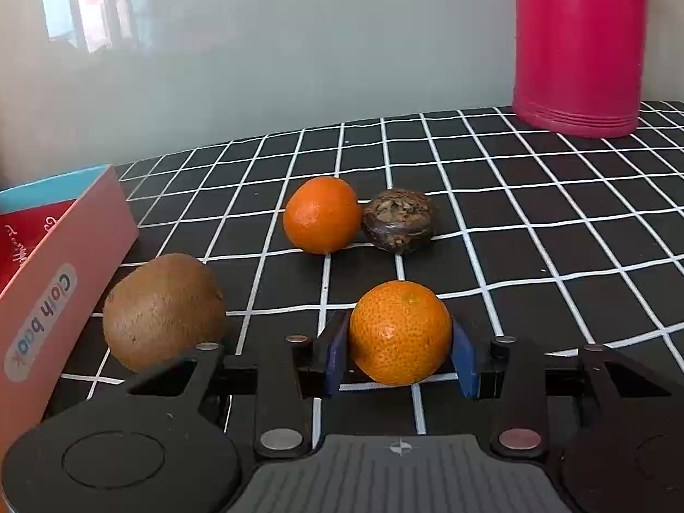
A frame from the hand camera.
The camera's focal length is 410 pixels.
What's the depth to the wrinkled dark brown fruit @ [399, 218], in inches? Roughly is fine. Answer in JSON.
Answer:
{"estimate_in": 9}
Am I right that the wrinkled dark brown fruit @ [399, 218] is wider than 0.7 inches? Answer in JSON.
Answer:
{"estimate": true}
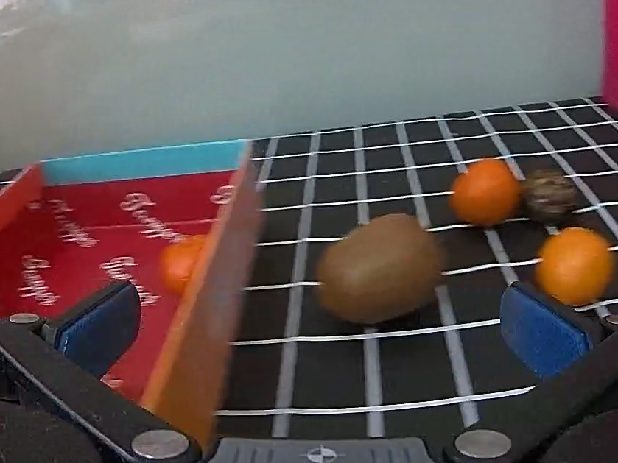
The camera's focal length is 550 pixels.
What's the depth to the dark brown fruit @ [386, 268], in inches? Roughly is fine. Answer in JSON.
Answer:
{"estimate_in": 10}
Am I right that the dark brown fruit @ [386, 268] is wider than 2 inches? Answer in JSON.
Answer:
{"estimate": true}
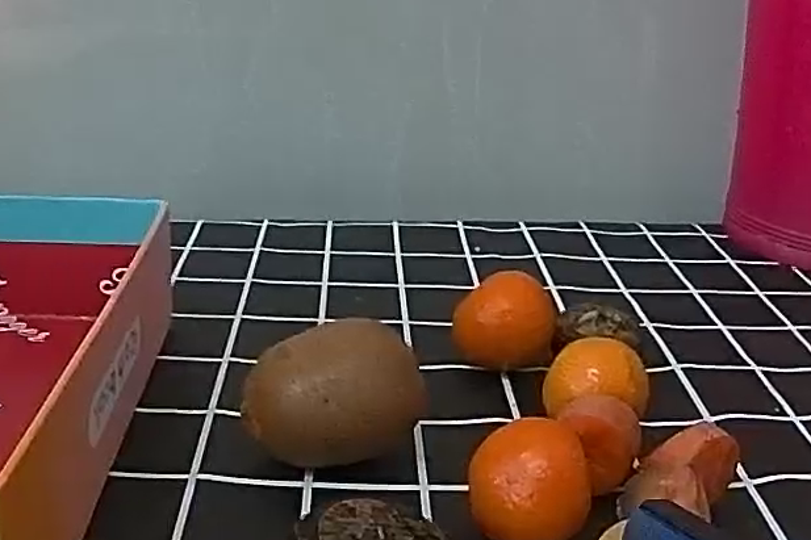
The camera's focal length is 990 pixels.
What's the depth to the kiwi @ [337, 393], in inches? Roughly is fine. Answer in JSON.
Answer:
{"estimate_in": 13}
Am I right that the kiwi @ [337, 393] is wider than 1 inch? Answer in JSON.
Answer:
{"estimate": true}
